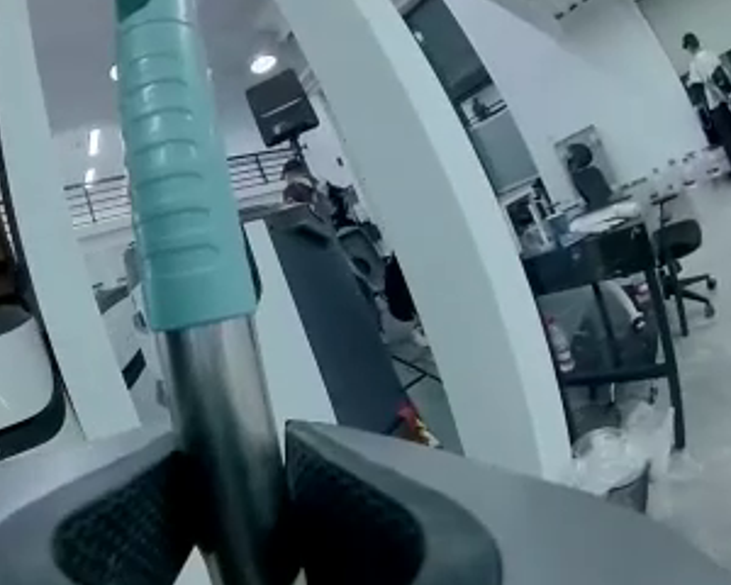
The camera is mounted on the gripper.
(1) Need depth of the spot at 62,62 from the camera. Use a full sentence.
Solution: Along the camera's viewing axis, the spot at 62,62 is 3460 mm out.
(2) What is the depth value of the spot at 415,103? Use a full sentence.
Solution: From where the picture was taken, the spot at 415,103 is about 854 mm away.
(3) Assess if the spot at 79,400 is at a larger distance from the camera than the spot at 330,171. Answer yes or no.
Solution: No.
(4) Need depth of the spot at 542,459 from the camera. Use a full sentence.
Solution: The distance from the camera to the spot at 542,459 is 977 mm.
(5) Find the depth of the spot at 42,422. Use a full sentence.
Solution: From the viewpoint of this photo, the spot at 42,422 is 864 mm away.
(6) How far apart, point to point, are the spot at 330,171 and the spot at 88,113? Use a full sentence.
Solution: The Euclidean distance from the spot at 330,171 to the spot at 88,113 measures 5333 mm.
